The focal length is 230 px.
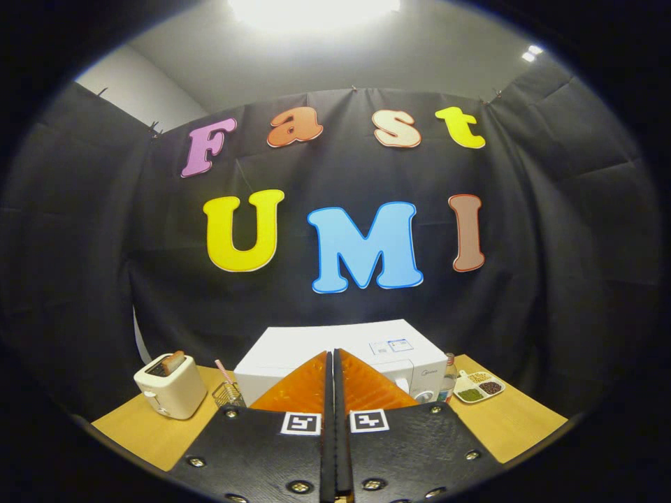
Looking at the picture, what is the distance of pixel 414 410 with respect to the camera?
0.064m

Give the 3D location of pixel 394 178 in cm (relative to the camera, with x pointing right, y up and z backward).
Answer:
(20.0, 28.3, -72.1)

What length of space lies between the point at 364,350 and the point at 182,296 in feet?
2.280

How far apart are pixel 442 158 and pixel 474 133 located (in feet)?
0.932

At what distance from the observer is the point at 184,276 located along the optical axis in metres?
0.708

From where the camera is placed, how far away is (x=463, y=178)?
716 mm

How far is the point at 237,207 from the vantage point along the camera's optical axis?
730 mm

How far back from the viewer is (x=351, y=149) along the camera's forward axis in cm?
74.9

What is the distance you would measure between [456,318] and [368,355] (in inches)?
17.86

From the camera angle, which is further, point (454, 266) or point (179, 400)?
point (454, 266)

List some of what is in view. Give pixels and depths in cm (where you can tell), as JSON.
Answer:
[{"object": "pink striped straw", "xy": [223, 370]}, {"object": "wooden table", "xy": [511, 419]}, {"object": "white microwave", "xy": [321, 338], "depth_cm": 52.3}, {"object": "cream toaster", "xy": [170, 385], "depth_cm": 33.5}, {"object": "clear bottle", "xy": [449, 377]}, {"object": "white divided dish", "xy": [479, 388], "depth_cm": 44.6}]

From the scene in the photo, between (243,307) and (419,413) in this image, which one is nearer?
(419,413)

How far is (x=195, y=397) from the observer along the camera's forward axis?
1.349ft

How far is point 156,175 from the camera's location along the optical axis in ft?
2.521

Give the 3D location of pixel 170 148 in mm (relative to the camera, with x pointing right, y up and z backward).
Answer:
(-795, 594, -794)

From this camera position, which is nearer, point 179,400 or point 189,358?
point 179,400

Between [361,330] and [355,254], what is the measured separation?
0.837 feet

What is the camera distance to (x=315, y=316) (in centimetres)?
68.7
